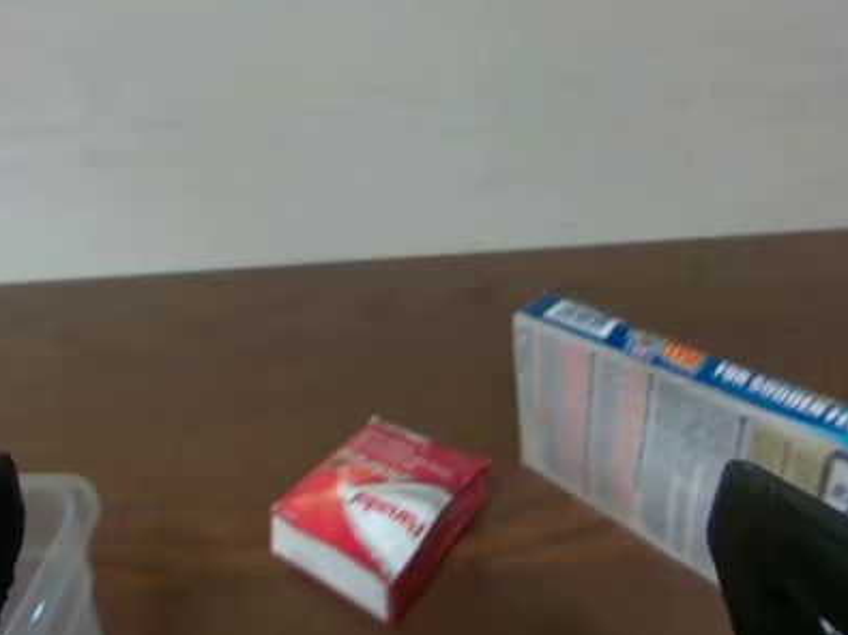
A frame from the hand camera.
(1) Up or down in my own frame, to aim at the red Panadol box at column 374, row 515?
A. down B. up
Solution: A.
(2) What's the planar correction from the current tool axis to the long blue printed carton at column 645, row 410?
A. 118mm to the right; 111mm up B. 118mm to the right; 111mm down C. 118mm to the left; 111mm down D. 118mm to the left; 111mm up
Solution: B.
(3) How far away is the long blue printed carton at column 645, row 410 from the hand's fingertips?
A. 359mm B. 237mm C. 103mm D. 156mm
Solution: B.
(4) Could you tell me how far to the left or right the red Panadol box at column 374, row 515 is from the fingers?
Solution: 3mm to the right
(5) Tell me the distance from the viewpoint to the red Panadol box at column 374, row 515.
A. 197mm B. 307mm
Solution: B.
